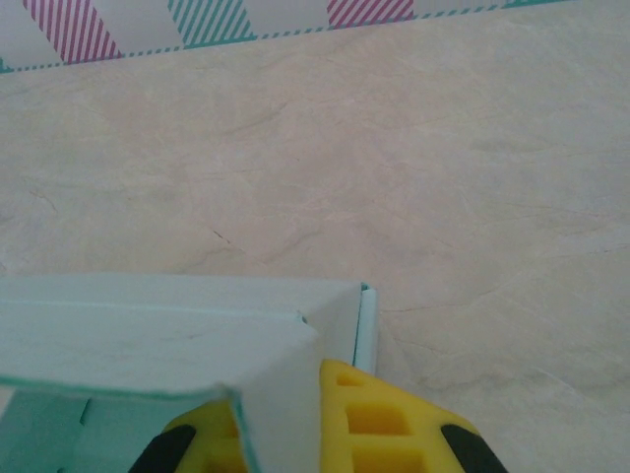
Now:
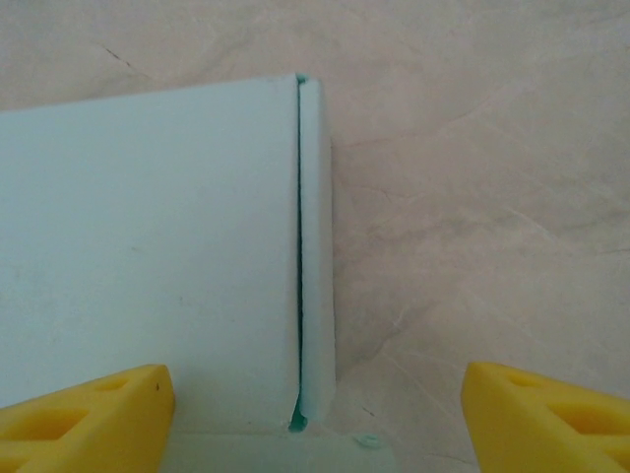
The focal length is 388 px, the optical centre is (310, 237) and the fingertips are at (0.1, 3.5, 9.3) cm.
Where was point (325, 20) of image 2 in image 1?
[377, 221]
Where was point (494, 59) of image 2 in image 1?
[507, 254]
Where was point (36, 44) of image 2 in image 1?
[162, 224]
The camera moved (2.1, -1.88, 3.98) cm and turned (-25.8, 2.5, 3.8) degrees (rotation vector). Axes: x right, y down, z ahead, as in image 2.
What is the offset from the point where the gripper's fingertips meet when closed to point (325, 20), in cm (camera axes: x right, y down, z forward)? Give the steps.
Match in image 1: (377, 221)
Lens distortion: small
Corrected for the turn = (377, 221) rotated by (25.8, -2.5, -3.8) degrees = (360, 25)
Disparity in x = 360 - 325 = 35 px
Pixels from centre = 360 - 310 = 50 px
Depth = (focal length * move right - pixels from centre * move ahead) / disparity = (388 * 2.1 - 50 * 3.98) / 35 = (814.8 - 199) / 35 = 615.8 / 35 = 17.6 cm
Right of the camera ≈ 0.7 cm
Down from the camera ≈ -10.0 cm
From the fingertips = (right, down, depth) - fingertips = (0.7, -10.0, 17.6) - (0.1, 3.5, 9.3) = (0.6, -13.5, 8.3) cm
Between the fingers? no
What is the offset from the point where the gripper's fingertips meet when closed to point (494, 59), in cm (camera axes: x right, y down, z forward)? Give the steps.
Match in image 1: (507, 254)
Lens distortion: small
Corrected for the turn = (507, 254) rotated by (25.8, -2.5, -3.8) degrees = (498, 57)
Disparity in x = 498 - 494 = 4 px, too small to triangulate
Depth ≈ 15.4 cm
Right of the camera ≈ 7.4 cm
Down from the camera ≈ -7.2 cm
From the fingertips = (right, down, depth) - fingertips = (7.4, -7.2, 15.4) - (0.1, 3.5, 9.3) = (7.3, -10.7, 6.1) cm
Between the fingers? no
